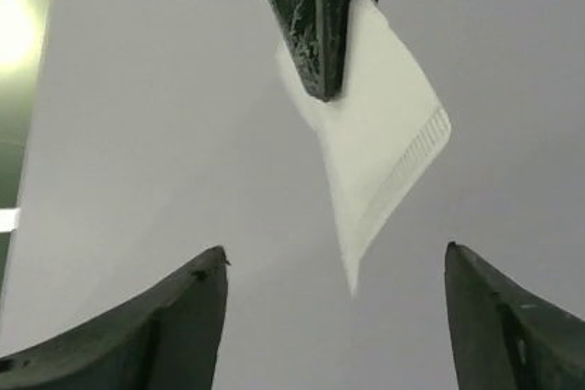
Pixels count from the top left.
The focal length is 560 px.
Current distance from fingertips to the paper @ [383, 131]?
about 37mm
